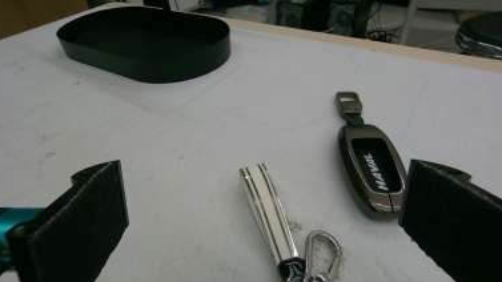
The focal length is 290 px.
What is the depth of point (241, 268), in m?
0.17
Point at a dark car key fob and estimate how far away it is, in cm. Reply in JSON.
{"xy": [373, 165], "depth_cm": 20.5}
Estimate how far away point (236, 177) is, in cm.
22.6
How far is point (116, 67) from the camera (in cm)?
36.8
